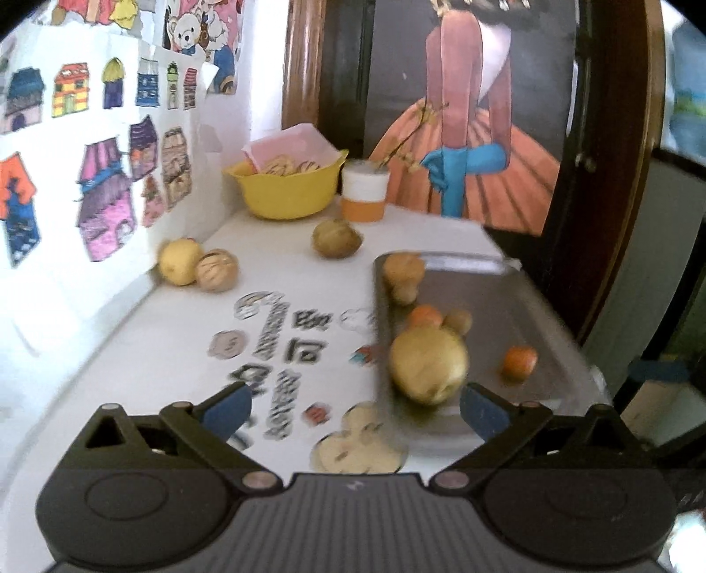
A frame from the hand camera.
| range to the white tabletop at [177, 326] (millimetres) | 290 |
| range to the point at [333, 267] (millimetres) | 420 |
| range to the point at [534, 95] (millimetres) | 678 |
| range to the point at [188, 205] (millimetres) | 394 |
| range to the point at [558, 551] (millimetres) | 33 |
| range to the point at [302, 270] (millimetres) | 407 |
